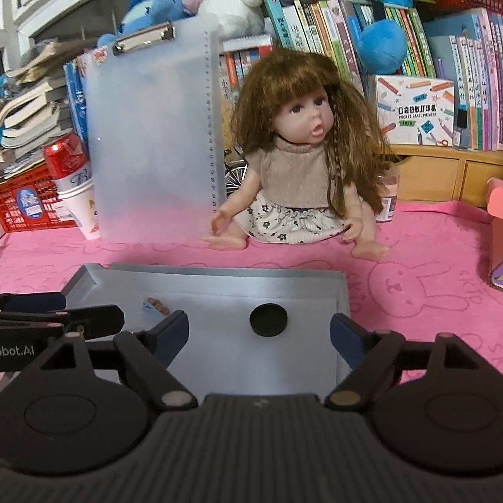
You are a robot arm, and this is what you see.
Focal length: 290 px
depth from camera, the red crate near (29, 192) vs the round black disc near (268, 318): farther
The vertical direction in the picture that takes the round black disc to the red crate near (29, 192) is up.
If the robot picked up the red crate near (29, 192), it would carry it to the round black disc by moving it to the right in the frame.
